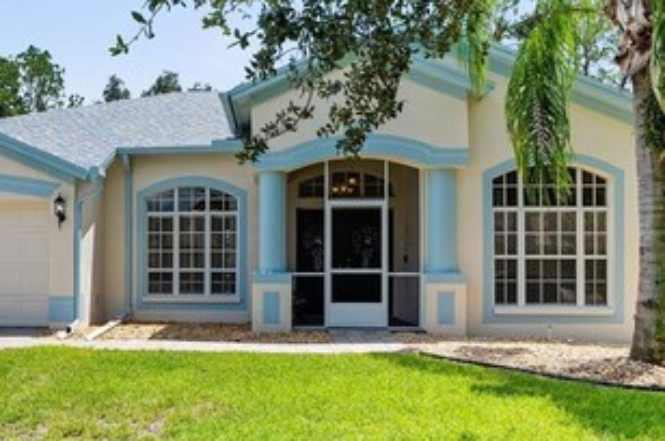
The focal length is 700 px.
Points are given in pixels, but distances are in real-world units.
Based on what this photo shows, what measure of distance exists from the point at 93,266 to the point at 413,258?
6782 millimetres

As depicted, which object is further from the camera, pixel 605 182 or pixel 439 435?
pixel 605 182

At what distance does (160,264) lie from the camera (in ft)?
49.2

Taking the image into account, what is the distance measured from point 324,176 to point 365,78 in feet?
30.9

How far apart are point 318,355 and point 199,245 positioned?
5459 millimetres

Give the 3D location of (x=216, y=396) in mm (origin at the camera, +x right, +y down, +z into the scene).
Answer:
(-1274, 1938, 7522)

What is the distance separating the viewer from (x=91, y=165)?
536 inches

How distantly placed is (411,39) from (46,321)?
1059 cm

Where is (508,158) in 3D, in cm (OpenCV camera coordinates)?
(330, -116, 1453)

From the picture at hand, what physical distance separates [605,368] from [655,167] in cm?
288

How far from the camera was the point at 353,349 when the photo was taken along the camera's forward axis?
11733mm

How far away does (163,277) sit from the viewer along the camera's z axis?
15011mm

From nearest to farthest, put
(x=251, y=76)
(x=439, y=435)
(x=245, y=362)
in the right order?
1. (x=251, y=76)
2. (x=439, y=435)
3. (x=245, y=362)

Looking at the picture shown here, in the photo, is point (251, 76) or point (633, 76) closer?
point (251, 76)

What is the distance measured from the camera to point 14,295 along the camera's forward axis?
13535 millimetres

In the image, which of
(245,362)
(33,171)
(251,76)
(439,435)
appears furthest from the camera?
(33,171)

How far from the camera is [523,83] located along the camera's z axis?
37.9 ft

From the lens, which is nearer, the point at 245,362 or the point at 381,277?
the point at 245,362

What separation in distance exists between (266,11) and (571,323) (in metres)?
11.2

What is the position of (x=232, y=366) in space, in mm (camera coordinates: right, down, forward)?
(-1386, 2003, 9443)

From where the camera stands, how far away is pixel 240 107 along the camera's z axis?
13.8m

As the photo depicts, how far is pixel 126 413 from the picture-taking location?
672 centimetres

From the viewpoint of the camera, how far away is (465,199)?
14.4 metres
